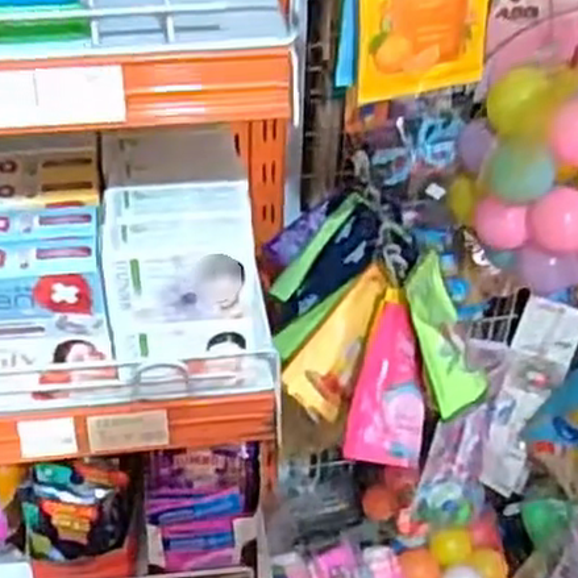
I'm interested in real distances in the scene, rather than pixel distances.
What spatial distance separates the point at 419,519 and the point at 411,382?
8.83 inches

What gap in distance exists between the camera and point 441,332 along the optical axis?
32.09 inches

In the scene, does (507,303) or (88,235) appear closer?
(88,235)

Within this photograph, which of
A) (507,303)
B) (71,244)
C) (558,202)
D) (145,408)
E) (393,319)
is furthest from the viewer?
(507,303)

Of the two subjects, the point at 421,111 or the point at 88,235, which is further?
the point at 421,111

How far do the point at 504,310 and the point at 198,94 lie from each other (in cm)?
81.6

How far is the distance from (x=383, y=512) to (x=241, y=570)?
0.541m

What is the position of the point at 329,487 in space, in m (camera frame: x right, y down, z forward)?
(0.057, 0.279, 1.280)

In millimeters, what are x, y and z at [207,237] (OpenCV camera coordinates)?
(-50, -31, 569)

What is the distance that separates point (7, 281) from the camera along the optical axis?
541 millimetres

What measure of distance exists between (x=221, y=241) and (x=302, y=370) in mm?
253

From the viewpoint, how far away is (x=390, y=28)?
62.8 centimetres

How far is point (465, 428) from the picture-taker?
91.3 cm

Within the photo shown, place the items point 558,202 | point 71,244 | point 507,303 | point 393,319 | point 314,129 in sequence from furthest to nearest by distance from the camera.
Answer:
point 507,303 → point 314,129 → point 558,202 → point 393,319 → point 71,244

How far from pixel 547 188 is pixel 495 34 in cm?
16.1

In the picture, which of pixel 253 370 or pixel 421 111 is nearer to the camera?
pixel 253 370

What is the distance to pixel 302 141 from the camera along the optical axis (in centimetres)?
96.2

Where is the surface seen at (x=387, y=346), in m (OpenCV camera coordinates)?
(0.083, 0.049, 0.778)

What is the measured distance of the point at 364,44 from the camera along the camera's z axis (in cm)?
63.7

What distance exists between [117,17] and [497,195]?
502mm

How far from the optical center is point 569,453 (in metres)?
1.189

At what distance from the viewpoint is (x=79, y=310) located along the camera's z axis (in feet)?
1.868

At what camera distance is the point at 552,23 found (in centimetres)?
90.5
